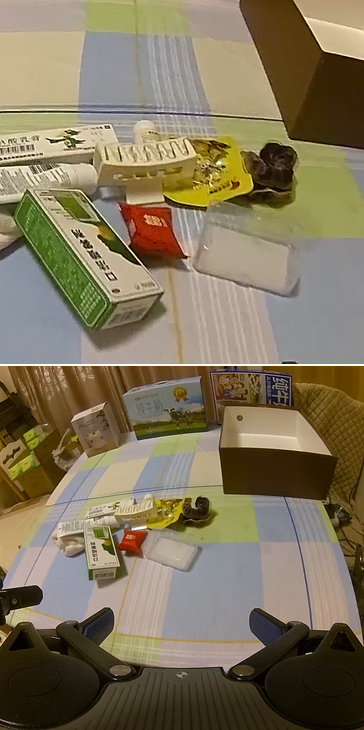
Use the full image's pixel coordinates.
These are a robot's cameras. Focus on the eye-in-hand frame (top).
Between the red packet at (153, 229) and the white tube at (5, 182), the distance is 12.1 cm.
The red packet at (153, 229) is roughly 3.7 cm across.
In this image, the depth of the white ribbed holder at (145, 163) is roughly 38.7 cm.
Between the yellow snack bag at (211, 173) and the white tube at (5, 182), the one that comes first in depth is the white tube.
